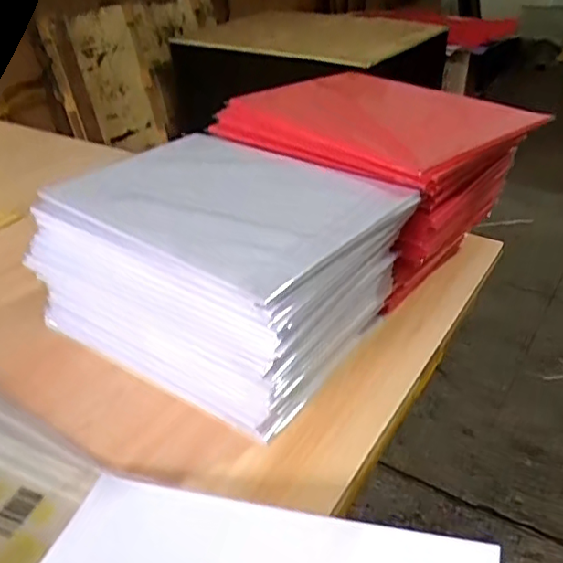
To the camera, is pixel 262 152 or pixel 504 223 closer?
pixel 262 152

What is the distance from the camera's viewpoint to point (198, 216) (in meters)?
0.50

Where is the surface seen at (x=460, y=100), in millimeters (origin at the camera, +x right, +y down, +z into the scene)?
(221, -224, 712)

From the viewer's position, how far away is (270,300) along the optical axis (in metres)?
0.41

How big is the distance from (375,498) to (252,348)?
1.05 metres

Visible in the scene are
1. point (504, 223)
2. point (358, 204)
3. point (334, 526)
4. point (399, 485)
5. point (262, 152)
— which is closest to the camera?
point (334, 526)

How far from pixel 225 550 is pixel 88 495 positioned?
0.414ft

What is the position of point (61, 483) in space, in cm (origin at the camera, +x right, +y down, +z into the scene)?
(-17.5, 16.0, 45.9)

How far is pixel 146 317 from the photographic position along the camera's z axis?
1.647 ft

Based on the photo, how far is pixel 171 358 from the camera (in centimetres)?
50.8

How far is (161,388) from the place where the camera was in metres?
0.54

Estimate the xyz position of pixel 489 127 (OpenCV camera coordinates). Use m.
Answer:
(0.273, -0.203, 0.759)

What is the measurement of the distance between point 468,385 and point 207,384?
1353mm

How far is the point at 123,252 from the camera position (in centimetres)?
48.6

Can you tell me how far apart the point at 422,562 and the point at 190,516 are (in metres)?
0.16

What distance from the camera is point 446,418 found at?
1.57 meters

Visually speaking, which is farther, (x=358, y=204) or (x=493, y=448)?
(x=493, y=448)

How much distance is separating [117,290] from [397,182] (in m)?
0.27

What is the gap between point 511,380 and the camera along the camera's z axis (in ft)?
5.52

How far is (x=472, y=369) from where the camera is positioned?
5.649 feet

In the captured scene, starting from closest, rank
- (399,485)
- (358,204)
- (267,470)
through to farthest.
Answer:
(267,470)
(358,204)
(399,485)

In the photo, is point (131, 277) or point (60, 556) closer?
point (60, 556)

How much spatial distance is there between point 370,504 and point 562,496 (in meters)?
0.45
